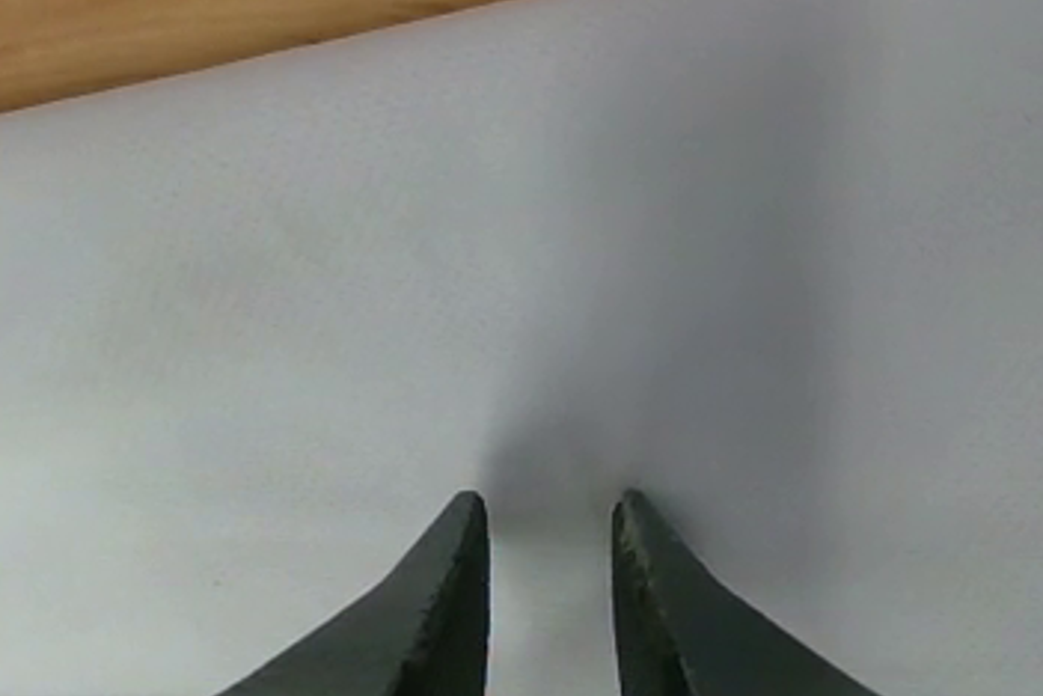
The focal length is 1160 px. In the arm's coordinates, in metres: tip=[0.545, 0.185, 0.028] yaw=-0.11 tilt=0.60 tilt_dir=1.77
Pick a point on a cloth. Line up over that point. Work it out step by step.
Cloth: at (961, 254)
Where the gripper would land: (558, 512)
Error right in the image ≈ 0.047 m
Error up in the image ≈ 0.036 m
Image right, in the arm's axes = (cos(yaw), sin(yaw)) = (cos(-0.11), sin(-0.11)) = (0.994, -0.110)
Image up, in the arm's axes = (-sin(yaw), cos(yaw)) = (0.110, 0.994)
Move = error right · image right + error up · image up = 0.047 · (0.994, -0.110) + 0.036 · (0.110, 0.994) = (0.051, 0.031) m
New position = tip + move = (0.545, 0.185) + (0.051, 0.031) = (0.596, 0.216) m
Distance to move = √(0.051² + 0.031²) = 0.060 m
Lined up to begin with (within 0.02 m)? 0.060 ≥ 0.02, so no
